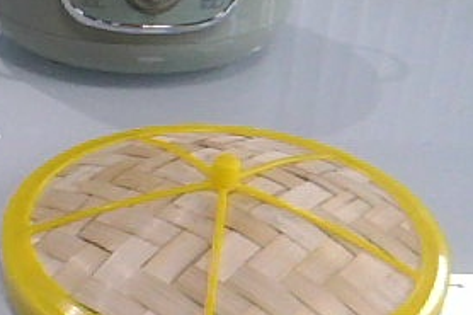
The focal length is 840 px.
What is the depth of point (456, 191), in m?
0.501
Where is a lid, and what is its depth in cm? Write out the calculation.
Position in the image: (145, 230)
Opposite edges: (13, 199), (441, 303)
Size in the image = sqrt((441 - 13)^2 + (303 - 199)^2) = 440 px
True size ≈ 21.2 cm
Depth = focal length * true size / size in the image = 840 * 21.2 / 440 = 40.5 cm
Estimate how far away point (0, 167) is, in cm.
50.3
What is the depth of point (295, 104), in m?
0.597
